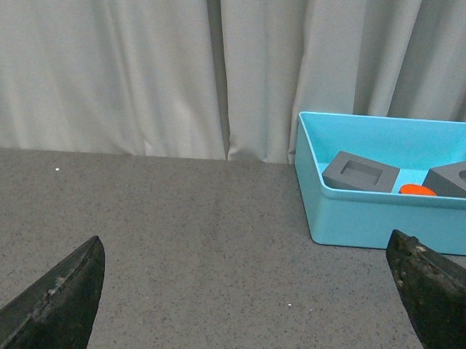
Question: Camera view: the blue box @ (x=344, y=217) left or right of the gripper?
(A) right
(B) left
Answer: (A) right

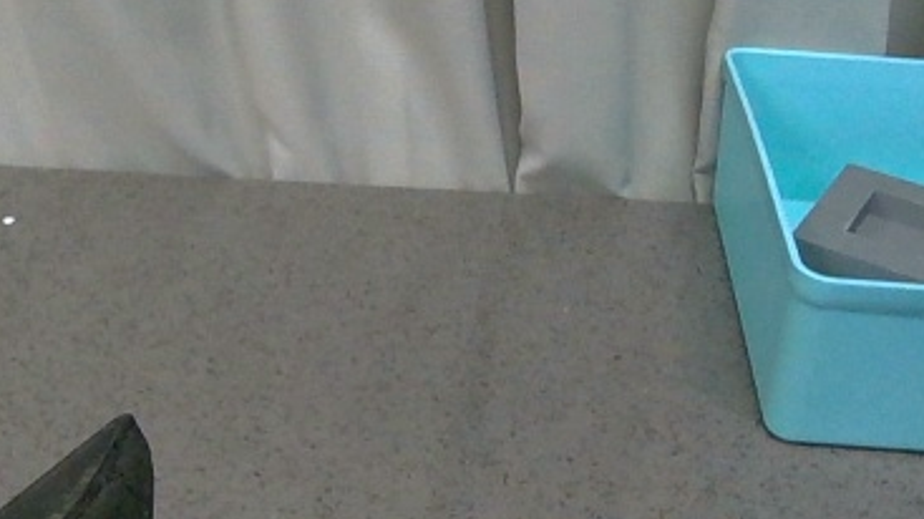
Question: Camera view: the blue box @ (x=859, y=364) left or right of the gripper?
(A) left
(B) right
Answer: (B) right

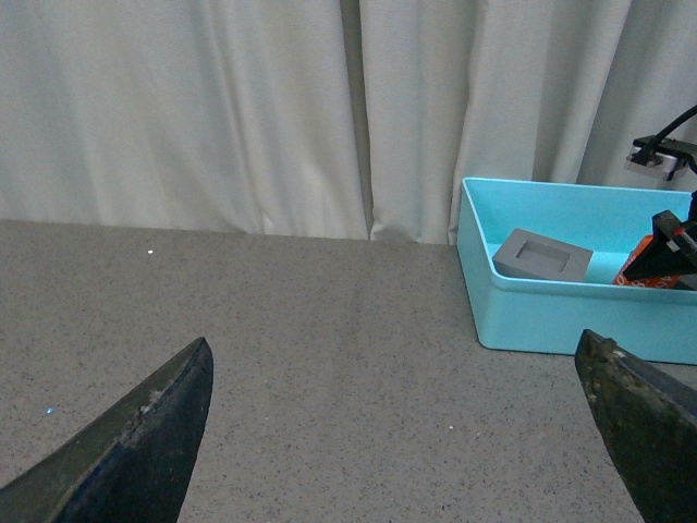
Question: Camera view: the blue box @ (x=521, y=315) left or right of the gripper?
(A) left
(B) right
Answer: (B) right

